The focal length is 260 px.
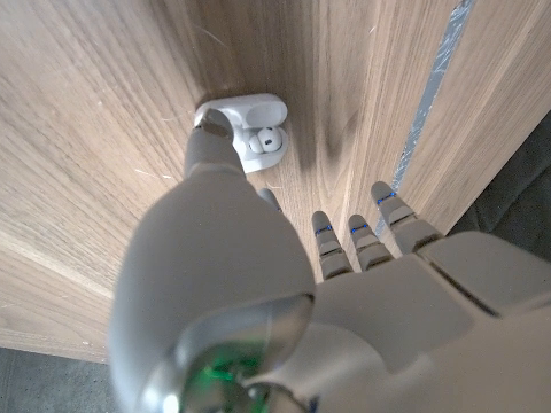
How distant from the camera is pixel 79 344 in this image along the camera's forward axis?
32.5 cm

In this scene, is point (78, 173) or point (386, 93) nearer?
point (78, 173)

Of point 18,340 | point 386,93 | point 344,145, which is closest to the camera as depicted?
point 386,93

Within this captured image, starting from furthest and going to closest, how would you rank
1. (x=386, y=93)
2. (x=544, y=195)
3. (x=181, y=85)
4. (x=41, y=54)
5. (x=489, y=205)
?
(x=489, y=205) → (x=544, y=195) → (x=386, y=93) → (x=181, y=85) → (x=41, y=54)

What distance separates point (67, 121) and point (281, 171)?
146mm

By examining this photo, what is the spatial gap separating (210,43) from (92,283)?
226 mm

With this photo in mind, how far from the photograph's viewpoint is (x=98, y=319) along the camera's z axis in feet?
0.979

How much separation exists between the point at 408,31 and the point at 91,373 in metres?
1.177

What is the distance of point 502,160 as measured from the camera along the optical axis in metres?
0.410

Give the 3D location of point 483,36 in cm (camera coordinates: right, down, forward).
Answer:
(17.7, -13.3, 20.5)

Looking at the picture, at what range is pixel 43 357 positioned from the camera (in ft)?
3.014

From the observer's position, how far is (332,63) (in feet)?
0.572

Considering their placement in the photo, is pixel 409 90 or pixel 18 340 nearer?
pixel 409 90

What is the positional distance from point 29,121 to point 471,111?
37.8 cm

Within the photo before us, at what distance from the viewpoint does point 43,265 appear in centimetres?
21.2

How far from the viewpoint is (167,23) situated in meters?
0.130

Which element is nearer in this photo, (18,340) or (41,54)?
(41,54)

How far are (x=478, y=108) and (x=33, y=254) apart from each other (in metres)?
0.436

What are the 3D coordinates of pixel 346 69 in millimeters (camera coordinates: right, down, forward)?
(51, -90, 181)

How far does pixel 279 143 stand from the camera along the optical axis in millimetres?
176

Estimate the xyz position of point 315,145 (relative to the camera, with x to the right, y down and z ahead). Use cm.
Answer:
(3.6, -5.0, 22.5)

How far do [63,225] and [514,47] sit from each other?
0.405 meters

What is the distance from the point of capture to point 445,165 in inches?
13.79
